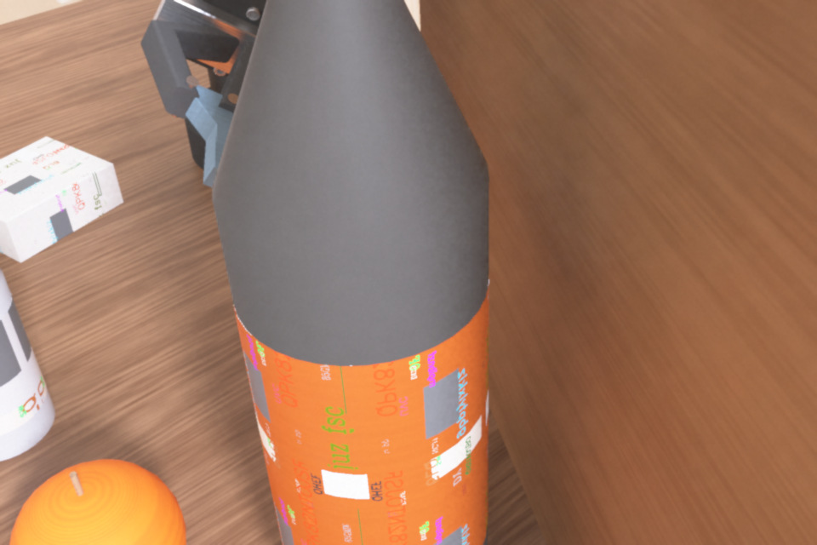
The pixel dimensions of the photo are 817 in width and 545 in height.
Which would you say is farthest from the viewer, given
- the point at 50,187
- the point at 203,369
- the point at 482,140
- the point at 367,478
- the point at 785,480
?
the point at 50,187

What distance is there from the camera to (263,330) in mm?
255

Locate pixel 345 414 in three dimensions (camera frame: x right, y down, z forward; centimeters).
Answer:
(-1.7, 3.9, 26.1)

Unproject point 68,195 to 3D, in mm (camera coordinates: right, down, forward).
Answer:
(-206, -47, 569)

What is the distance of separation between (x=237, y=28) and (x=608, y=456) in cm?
19.7

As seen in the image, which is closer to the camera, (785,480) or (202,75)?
(785,480)

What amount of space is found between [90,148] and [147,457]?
12.35 inches

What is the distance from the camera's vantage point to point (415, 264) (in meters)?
0.235

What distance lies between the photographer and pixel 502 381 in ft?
1.340

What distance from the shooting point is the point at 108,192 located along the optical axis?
59.4 centimetres

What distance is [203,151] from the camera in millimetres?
616

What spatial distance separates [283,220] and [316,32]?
45 millimetres

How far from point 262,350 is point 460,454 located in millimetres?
72

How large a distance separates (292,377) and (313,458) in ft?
0.103

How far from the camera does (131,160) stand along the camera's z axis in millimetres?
651

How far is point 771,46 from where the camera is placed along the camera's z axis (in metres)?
0.164

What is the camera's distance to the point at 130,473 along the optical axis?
35.1 centimetres

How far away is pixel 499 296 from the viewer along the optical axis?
38.8 centimetres

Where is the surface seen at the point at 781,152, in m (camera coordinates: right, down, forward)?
(0.066, -0.021, 0.167)

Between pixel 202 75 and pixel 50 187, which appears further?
pixel 202 75

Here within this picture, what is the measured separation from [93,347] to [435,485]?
0.888 ft

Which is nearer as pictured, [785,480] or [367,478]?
[785,480]

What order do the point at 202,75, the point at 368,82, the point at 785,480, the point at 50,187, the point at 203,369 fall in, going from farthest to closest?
1. the point at 202,75
2. the point at 50,187
3. the point at 203,369
4. the point at 368,82
5. the point at 785,480
